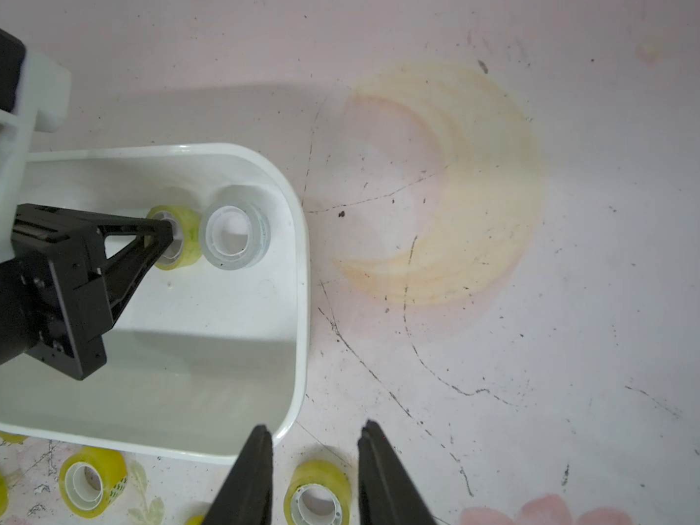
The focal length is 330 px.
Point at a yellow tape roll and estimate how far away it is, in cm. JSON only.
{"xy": [318, 491], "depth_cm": 24.2}
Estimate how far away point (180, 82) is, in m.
0.254
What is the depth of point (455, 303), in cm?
21.9
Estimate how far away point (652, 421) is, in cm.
19.8
